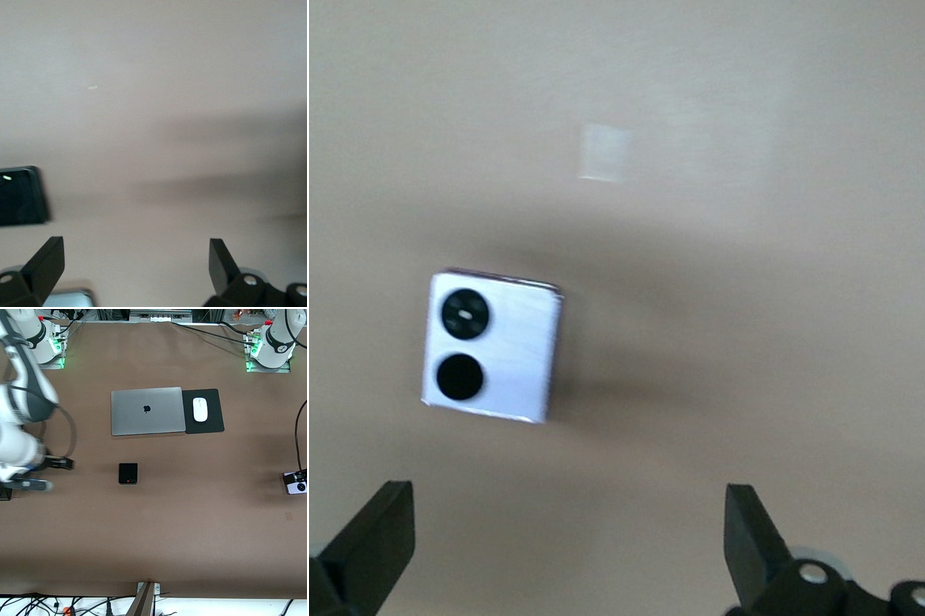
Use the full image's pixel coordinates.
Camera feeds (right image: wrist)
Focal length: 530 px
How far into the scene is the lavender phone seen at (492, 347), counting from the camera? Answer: ~31.1 cm.
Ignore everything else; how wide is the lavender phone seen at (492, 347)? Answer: ~7.6 cm.
